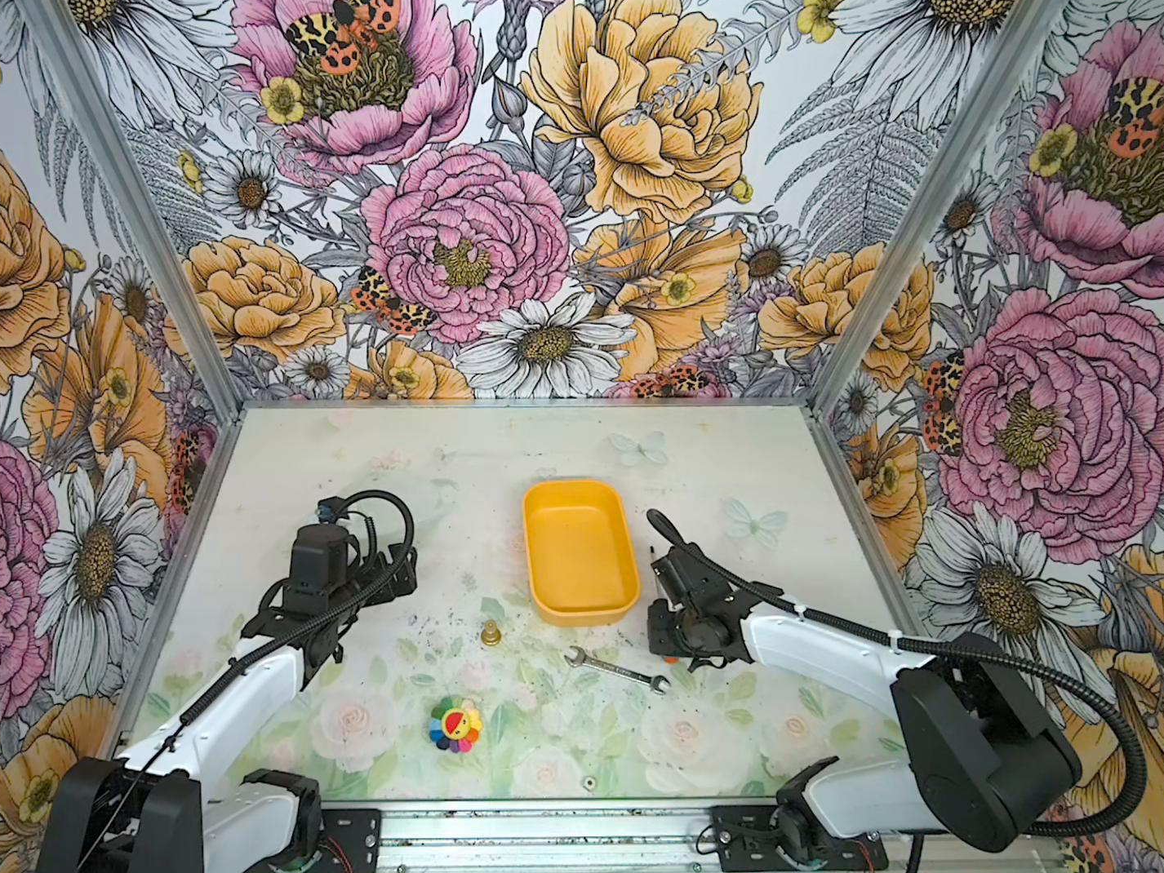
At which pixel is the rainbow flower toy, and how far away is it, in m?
(457, 722), 0.833 m
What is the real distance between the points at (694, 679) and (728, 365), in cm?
62.6
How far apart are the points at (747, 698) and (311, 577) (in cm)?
62.1
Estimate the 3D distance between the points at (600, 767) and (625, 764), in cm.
3.4
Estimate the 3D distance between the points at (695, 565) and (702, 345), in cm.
64.0
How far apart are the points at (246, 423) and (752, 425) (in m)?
0.992
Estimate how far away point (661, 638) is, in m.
0.827
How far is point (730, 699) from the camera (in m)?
0.872
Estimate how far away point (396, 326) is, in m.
1.138
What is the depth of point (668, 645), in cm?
82.5
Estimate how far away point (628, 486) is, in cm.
112.1
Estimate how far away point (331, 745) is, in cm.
83.2
